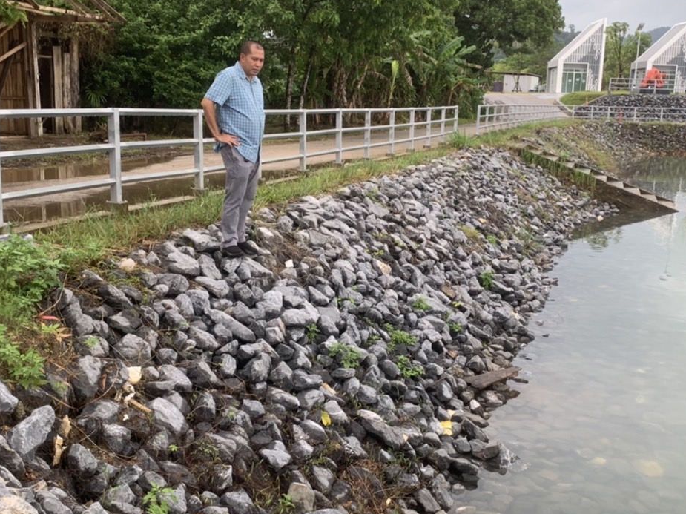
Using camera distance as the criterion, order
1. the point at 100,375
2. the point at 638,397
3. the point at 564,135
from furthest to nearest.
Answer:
the point at 564,135 → the point at 638,397 → the point at 100,375

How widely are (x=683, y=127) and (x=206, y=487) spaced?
4872 cm

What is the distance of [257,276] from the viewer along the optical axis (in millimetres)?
7109

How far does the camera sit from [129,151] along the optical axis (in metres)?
16.1

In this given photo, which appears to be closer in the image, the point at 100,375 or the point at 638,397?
the point at 100,375

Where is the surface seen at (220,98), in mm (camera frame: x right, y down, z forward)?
(-992, -1281, 6523)

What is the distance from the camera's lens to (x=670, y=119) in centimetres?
5048

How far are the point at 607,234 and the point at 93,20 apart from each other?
1261cm

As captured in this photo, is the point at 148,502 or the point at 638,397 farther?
the point at 638,397

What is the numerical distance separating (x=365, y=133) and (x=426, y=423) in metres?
9.08

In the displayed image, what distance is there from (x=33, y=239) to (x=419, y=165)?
426 inches

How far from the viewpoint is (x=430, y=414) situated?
23.7 ft

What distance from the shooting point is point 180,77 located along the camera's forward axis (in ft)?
69.1

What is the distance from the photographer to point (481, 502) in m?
6.21

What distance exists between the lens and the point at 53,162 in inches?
538

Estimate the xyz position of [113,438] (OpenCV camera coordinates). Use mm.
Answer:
(-1269, 1007, 4358)

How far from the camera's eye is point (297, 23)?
63.5ft

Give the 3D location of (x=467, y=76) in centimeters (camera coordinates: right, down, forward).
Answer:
(517, -746, 3350)

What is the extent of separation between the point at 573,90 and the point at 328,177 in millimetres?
62363

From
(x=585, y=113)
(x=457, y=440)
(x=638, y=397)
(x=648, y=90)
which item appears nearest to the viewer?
(x=457, y=440)

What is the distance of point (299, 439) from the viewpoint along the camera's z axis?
5.49 metres

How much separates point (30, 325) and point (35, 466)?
3.98 feet

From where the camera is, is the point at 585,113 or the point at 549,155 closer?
the point at 549,155
